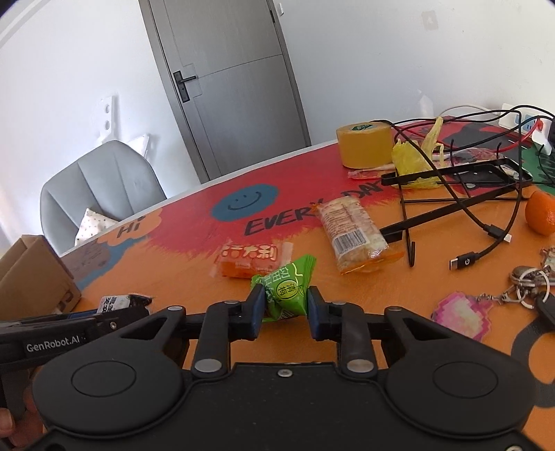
pixel (389, 297) observed depth:
0.17 m
pixel (70, 198) observed depth:
0.68 m
pixel (186, 59) observed depth:
1.38 m
